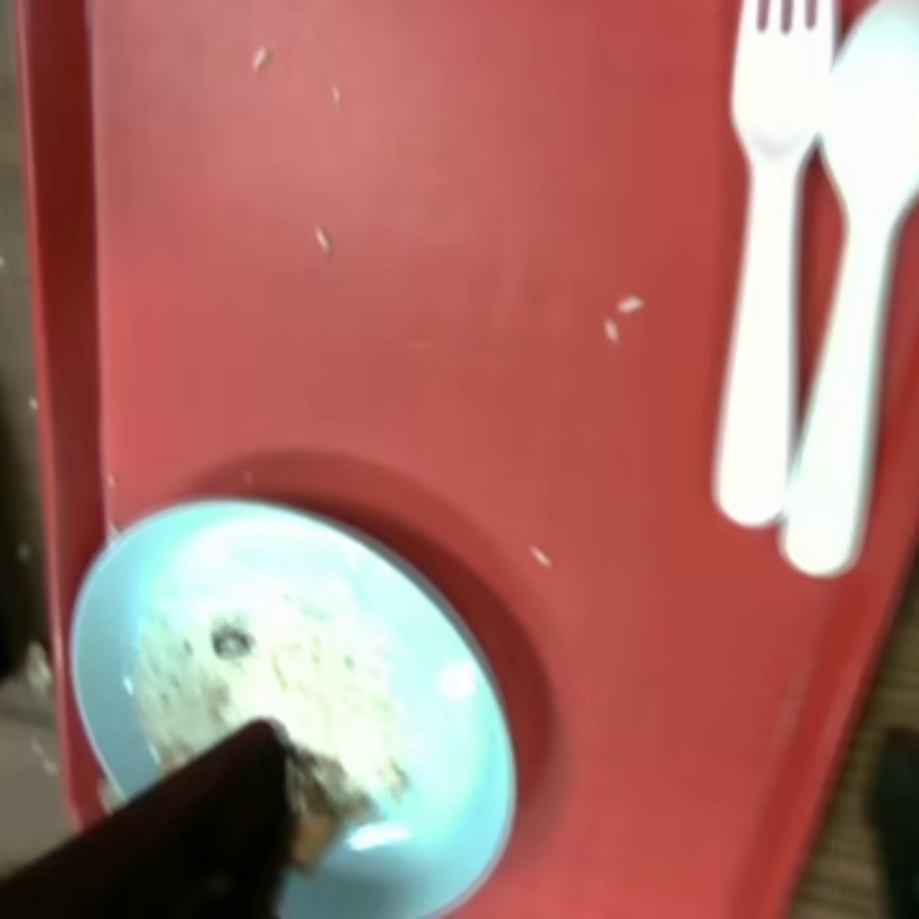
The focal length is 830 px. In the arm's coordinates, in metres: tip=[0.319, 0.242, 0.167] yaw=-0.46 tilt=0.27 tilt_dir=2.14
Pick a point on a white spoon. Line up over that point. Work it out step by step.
White spoon: at (897, 105)
Where the gripper would land: (710, 419)
Gap right in the picture ≈ 0.044 m
Gap up in the picture ≈ 0.087 m
Picture right, in the arm's axes = (cos(yaw), sin(yaw)) = (cos(-0.46), sin(-0.46)) = (0.896, -0.444)
Picture up, in the arm's axes = (-sin(yaw), cos(yaw)) = (0.444, 0.896)
Move = gap right * picture right + gap up * picture up = 0.044 * (0.896, -0.444) + 0.087 * (0.444, 0.896) = (0.078, 0.058) m
New position = tip + move = (0.319, 0.242) + (0.078, 0.058) = (0.397, 0.300) m
Length of the move = sqrt(0.078^2 + 0.058^2) = 0.097 m
Lined up to begin with (within 0.02 m)? 0.097 >= 0.02, so no
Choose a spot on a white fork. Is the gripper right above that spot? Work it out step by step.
White fork: at (782, 54)
Where the gripper would land: (710, 419)
Gap right in the picture ≈ 0.015 m
Gap up in the picture ≈ 0.100 m
Picture right, in the arm's axes = (cos(yaw), sin(yaw)) = (cos(-0.46), sin(-0.46)) = (0.896, -0.444)
Picture up, in the arm's axes = (-sin(yaw), cos(yaw)) = (0.444, 0.896)
Move = gap right * picture right + gap up * picture up = 0.015 * (0.896, -0.444) + 0.100 * (0.444, 0.896) = (0.058, 0.083) m
New position = tip + move = (0.319, 0.242) + (0.058, 0.083) = (0.377, 0.325) m
Length of the move = sqrt(0.058^2 + 0.083^2) = 0.101 m
Lined up (within 0.02 m)? 0.101 >= 0.02, so no
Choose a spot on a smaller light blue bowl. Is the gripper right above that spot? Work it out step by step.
Smaller light blue bowl: at (409, 866)
Where the gripper would land: (710, 419)
Gap right in the picture ≈ -0.108 m
Gap up in the picture ≈ -0.189 m
Picture right, in the arm's axes = (cos(yaw), sin(yaw)) = (cos(-0.46), sin(-0.46)) = (0.896, -0.444)
Picture up, in the arm's axes = (-sin(yaw), cos(yaw)) = (0.444, 0.896)
Move = gap right * picture right + gap up * picture up = -0.108 * (0.896, -0.444) + (-0.189) * (0.444, 0.896) = (-0.181, -0.121) m
New position = tip + move = (0.319, 0.242) + (-0.181, -0.121) = (0.138, 0.121) m
Length of the move = sqrt((-0.181)^2 + (-0.121)^2) = 0.218 m
Lined up (within 0.02 m)? 0.218 >= 0.02, so no
